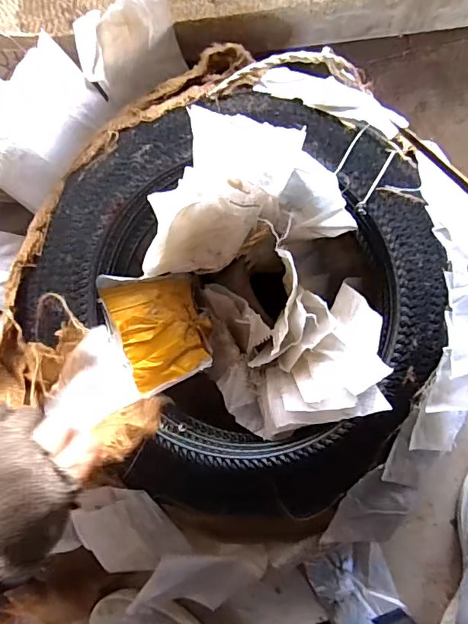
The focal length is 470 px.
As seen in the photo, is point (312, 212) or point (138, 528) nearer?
point (312, 212)

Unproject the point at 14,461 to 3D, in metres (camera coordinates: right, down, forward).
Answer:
(-0.129, 0.088, 0.274)

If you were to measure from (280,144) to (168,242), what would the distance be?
4.82 inches

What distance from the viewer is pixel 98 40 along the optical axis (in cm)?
45.7

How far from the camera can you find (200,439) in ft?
1.41

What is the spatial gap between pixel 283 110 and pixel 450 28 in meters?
0.30

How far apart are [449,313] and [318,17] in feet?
1.21

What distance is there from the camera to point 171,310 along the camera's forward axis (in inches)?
17.22

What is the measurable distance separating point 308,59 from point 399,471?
0.42 metres

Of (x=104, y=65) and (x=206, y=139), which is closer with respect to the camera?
(x=206, y=139)

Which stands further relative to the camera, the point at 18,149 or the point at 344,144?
the point at 18,149

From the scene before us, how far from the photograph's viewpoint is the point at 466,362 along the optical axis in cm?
45.0

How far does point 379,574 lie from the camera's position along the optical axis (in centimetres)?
55.9

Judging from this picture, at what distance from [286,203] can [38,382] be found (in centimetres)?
29.0

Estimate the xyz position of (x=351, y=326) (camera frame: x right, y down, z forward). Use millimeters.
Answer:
(100, 13, 395)

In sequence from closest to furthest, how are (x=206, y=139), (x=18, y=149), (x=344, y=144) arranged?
1. (x=206, y=139)
2. (x=344, y=144)
3. (x=18, y=149)

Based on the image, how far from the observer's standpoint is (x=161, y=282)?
450mm

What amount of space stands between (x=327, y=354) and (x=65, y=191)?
1.067 feet

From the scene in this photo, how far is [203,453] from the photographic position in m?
0.41

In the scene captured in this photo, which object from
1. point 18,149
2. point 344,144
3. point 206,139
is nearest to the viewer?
point 206,139

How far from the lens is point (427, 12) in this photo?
541 millimetres

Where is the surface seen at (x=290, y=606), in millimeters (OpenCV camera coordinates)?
(68, 359, 567)

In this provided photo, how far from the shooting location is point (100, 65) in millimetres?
507
